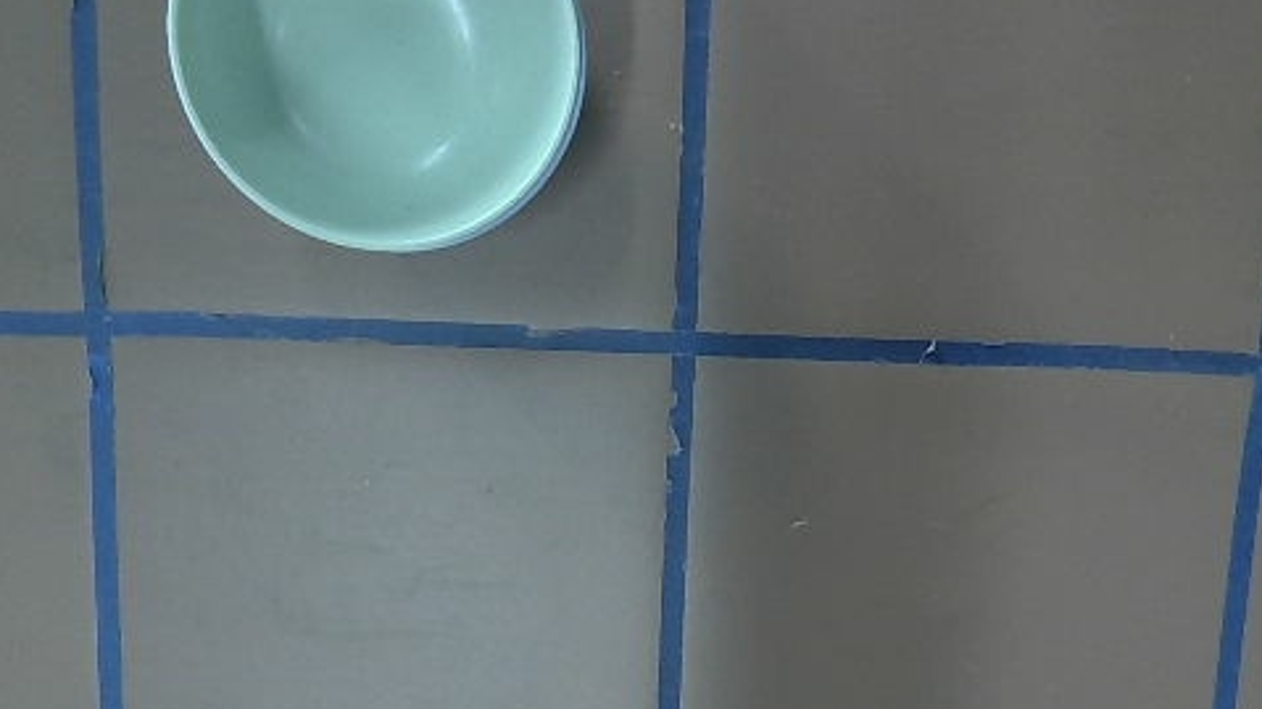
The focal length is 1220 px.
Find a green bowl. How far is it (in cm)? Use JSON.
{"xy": [375, 75], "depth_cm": 47.1}
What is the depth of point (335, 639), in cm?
52.3
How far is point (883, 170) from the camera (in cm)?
49.0
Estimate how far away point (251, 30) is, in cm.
44.6
